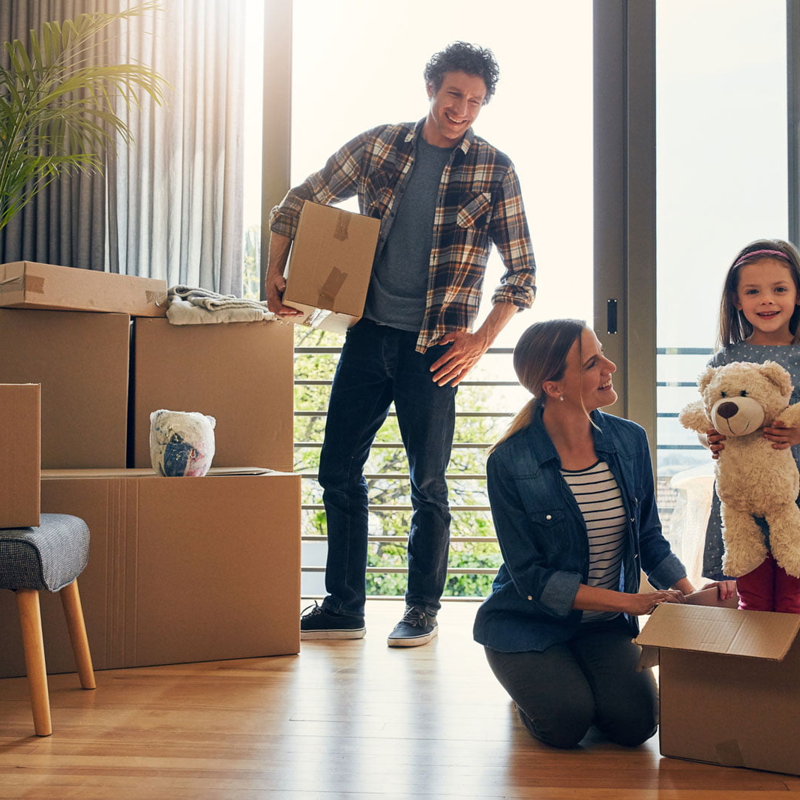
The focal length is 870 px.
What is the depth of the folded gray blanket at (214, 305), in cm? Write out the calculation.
Endpoints: (166, 313), (274, 313)
True size ≈ 29.5 cm
Apparent size = 274 − 166 = 108 px
Distance from the camera = focal length × true size ÷ apparent size = 870 × 29.5 ÷ 108 = 237.6 cm
